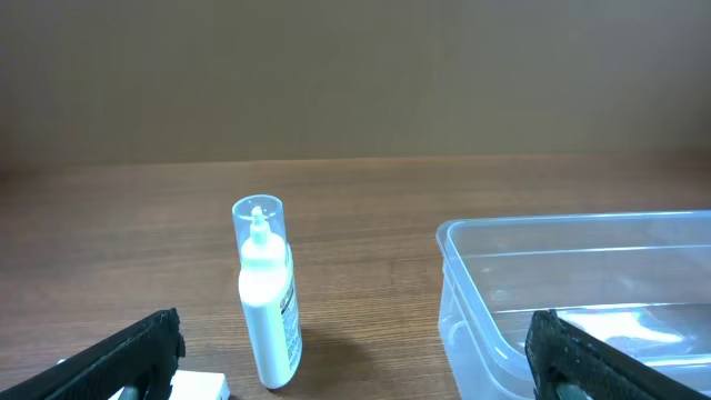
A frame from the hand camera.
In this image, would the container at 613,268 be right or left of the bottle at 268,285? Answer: right
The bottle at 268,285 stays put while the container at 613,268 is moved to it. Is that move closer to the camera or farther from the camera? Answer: closer
